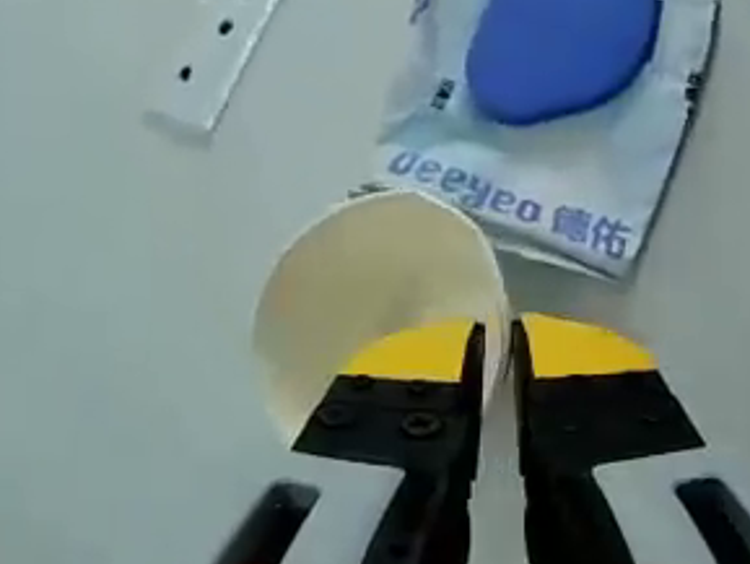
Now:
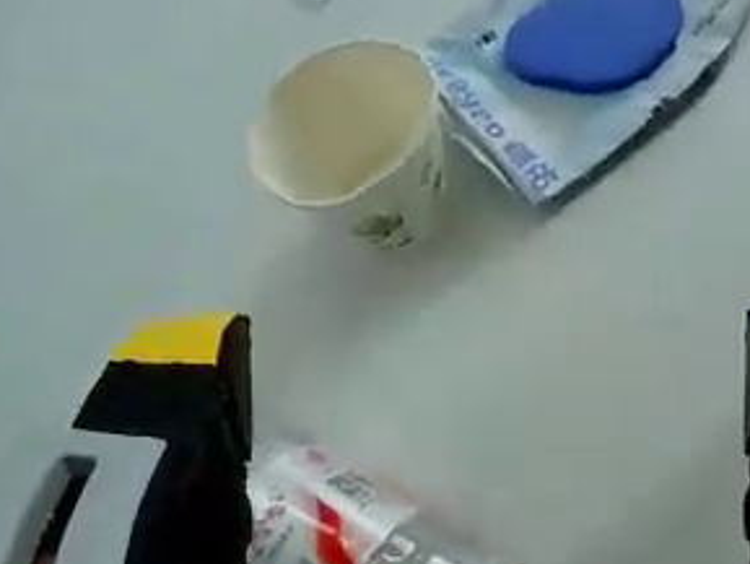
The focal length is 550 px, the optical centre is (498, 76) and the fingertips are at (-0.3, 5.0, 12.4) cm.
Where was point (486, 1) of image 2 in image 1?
[416, 46]
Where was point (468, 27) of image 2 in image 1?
[415, 91]
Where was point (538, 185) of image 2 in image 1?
[614, 251]
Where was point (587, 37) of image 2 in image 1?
[563, 37]
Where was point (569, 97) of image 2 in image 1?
[578, 119]
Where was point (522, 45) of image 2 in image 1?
[491, 81]
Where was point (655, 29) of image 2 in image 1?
out of view
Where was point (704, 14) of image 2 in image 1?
out of view
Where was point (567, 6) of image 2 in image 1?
[515, 7]
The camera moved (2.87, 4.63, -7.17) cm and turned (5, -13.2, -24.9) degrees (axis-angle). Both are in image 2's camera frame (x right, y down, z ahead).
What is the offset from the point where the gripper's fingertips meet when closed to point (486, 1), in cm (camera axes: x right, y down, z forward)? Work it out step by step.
Same point in image 1: (416, 46)
Lens distortion: small
Corrected for the turn = (416, 46) rotated by (-5, 13.2, 24.9) degrees = (549, 88)
Disparity in y = 88 - 1 = 87 px
Pixels from centre = 88 - 76 = 12 px
Depth = (focal length * move down - pixels from centre * move ahead) / disparity = (550 * 4.63 - 12 * (-7.17)) / 87 = (2546.5 - (-86.04)) / 87 = 2632.54 / 87 = 30.3 cm
Right of the camera = (x - centre x) * depth / focal length = (486 - 498) * 30.3 / 550 = -0.7 cm
Down from the camera = (y - centre y) * depth / focal length = (1 - 76) * 30.3 / 550 = -4.1 cm
Offset = (right, down, depth) - fingertips = (-0.7, -4.1, 30.3) - (-0.3, 5.0, 12.4) = (-0.4, -9.1, 17.9) cm
Between the fingers? no
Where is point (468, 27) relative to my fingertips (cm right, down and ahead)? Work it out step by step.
Same point in image 1: (415, 91)
Lens distortion: small
Corrected for the turn = (415, 91) rotated by (-5, 13.2, 24.9) degrees = (530, 128)
Disparity in y = 128 - 27 = 101 px
Pixels from centre = 128 - 76 = 52 px
Depth = (focal length * move down - pixels from centre * move ahead) / disparity = (550 * 4.63 - 52 * (-7.17)) / 101 = (2546.5 - (-372.84)) / 101 = 2919.34 / 101 = 28.9 cm
Right of the camera = (x - centre x) * depth / focal length = (468 - 498) * 28.9 / 550 = -1.6 cm
Down from the camera = (y - centre y) * depth / focal length = (27 - 76) * 28.9 / 550 = -2.6 cm
Offset = (right, down, depth) - fingertips = (-1.6, -2.6, 28.9) - (-0.3, 5.0, 12.4) = (-1.3, -7.6, 16.5) cm
Between the fingers? no
